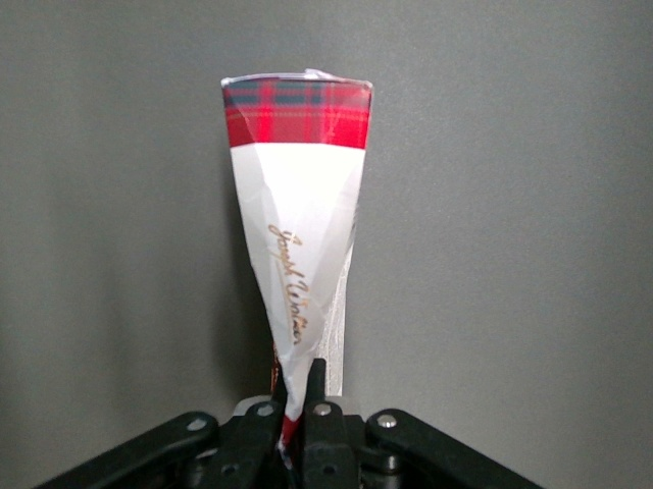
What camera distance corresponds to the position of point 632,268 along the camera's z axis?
23.6 cm

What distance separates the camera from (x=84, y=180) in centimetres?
20.9

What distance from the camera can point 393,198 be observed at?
221 millimetres

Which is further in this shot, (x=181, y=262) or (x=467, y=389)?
(x=467, y=389)

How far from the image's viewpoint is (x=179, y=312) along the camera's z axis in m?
0.221

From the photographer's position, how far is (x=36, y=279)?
213mm

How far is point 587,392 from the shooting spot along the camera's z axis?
0.803 feet

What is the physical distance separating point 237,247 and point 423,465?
155 mm

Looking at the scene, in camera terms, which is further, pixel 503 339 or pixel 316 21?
pixel 503 339

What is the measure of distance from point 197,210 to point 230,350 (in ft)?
0.267

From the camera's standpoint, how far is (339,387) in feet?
0.751

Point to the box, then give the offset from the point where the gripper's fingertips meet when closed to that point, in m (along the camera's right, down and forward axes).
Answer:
(296, 234), offset (0.002, -0.057, -0.043)

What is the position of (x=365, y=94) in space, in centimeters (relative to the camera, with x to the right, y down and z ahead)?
(1.1, -4.8, 12.2)

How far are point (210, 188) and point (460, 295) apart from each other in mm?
154

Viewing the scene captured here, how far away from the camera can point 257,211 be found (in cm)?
12.2

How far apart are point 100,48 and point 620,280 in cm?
31.9

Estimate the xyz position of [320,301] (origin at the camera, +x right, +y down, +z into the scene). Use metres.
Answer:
(-0.003, 0.016, 0.124)

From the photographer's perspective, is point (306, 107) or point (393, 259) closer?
point (306, 107)
